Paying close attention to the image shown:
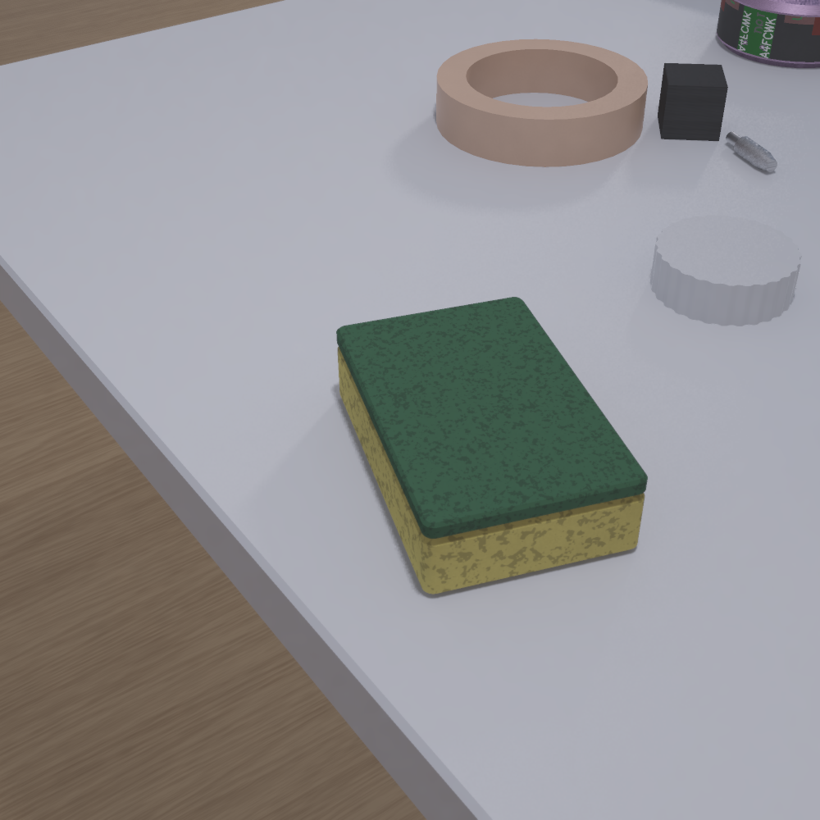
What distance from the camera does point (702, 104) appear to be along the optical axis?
564 millimetres

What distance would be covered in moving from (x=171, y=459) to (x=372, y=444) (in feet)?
0.23

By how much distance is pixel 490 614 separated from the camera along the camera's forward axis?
0.33m

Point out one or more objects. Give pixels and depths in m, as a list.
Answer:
- cube (692, 102): 0.563 m
- sponge (486, 444): 0.342 m

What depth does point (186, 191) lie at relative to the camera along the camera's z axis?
0.54 meters

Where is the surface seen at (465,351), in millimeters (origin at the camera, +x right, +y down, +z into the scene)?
(18, -19, 381)

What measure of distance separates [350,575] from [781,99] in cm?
40.9

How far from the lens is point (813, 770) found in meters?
0.29

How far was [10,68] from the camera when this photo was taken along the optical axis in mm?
659

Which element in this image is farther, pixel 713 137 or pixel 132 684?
pixel 132 684

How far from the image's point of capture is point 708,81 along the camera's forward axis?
56.2 centimetres

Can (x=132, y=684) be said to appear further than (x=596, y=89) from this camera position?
Yes

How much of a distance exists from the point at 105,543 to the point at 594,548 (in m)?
1.17

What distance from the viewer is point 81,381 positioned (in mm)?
445

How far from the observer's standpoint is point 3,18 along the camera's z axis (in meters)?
2.94

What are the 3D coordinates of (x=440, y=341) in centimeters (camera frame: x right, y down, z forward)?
(1.0, -2.3, 38.5)

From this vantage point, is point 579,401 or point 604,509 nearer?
point 604,509

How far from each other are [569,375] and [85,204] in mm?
266
